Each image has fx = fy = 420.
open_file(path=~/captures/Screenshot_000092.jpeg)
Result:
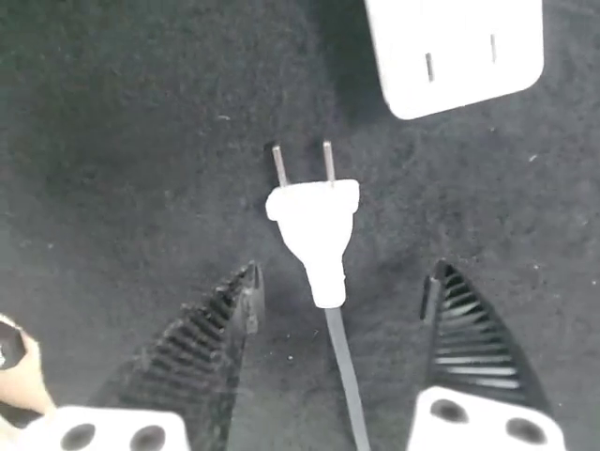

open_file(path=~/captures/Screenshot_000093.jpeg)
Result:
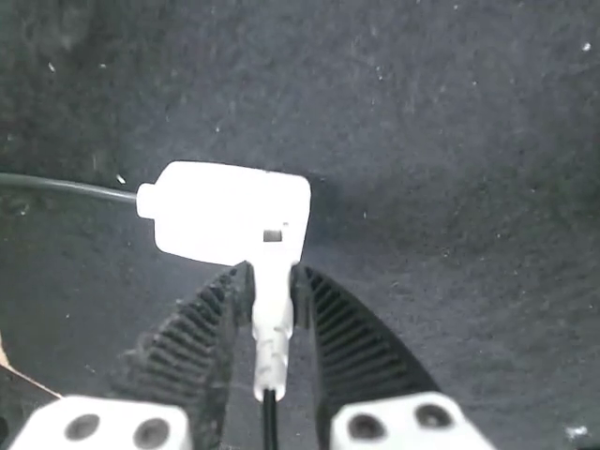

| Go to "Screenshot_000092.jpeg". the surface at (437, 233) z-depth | 126 mm |
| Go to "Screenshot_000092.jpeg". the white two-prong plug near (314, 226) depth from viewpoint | 117 mm |
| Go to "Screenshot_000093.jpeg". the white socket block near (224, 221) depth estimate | 138 mm |
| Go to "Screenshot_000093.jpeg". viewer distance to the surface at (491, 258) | 156 mm |
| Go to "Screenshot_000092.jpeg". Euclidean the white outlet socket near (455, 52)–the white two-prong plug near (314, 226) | 54 mm |
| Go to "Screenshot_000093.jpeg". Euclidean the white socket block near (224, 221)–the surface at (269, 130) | 32 mm |
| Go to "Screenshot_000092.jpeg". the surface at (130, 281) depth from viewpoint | 142 mm |
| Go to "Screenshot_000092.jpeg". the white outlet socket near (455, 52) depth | 86 mm |
